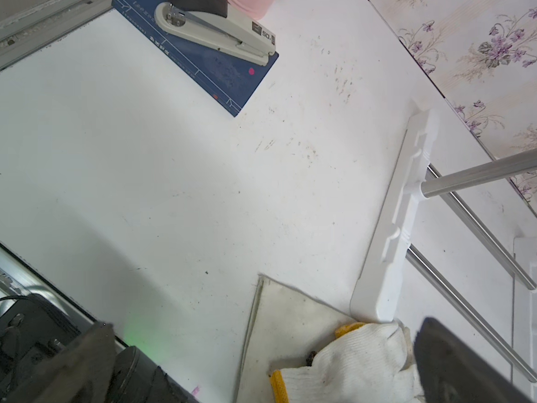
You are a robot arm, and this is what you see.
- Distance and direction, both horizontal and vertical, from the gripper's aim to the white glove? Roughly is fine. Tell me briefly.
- Move 9 cm to the right and 25 cm down.
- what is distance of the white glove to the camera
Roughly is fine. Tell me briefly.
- 31 cm from the camera.
